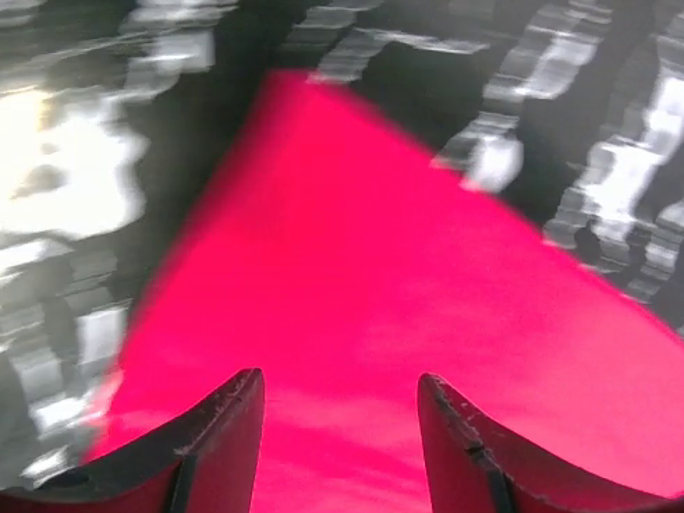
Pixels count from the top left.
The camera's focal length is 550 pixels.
How far ahead of your fingertips is the red cloth seen at (337, 268), counting only the way the gripper faces? Reply in plain English. -> The red cloth seen at (337, 268) is 5.0 cm ahead.
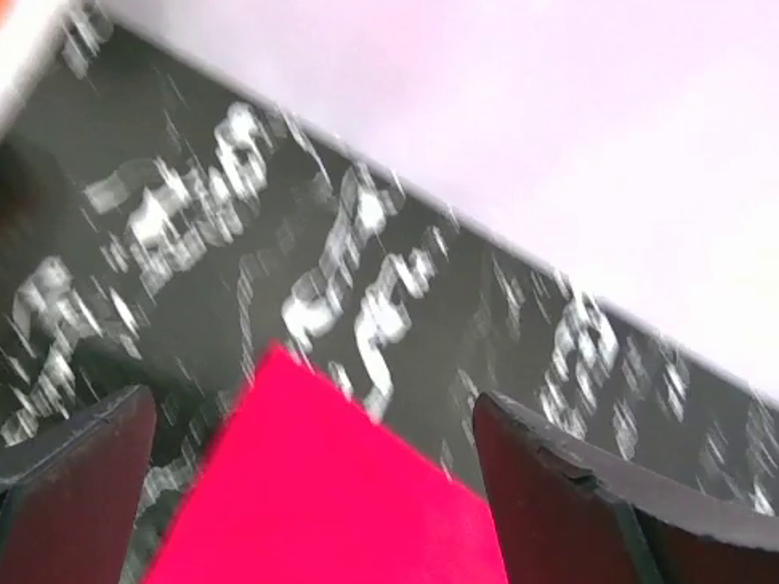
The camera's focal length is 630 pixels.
How far ahead of your fingertips is the red cloth seen at (327, 573), counting only the way the gripper faces? Reply in plain English. -> The red cloth seen at (327, 573) is 2.1 cm ahead.
